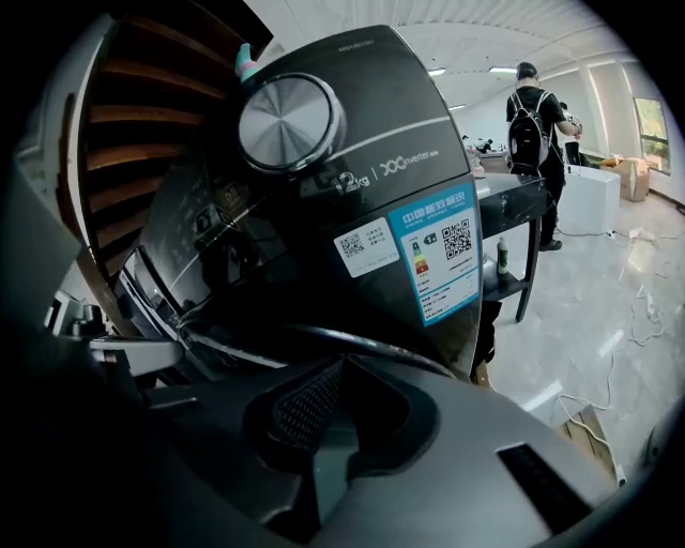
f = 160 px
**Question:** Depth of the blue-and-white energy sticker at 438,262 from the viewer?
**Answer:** 11.5 cm

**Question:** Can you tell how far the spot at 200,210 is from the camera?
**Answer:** 10.4 cm

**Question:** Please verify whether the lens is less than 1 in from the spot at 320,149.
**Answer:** No

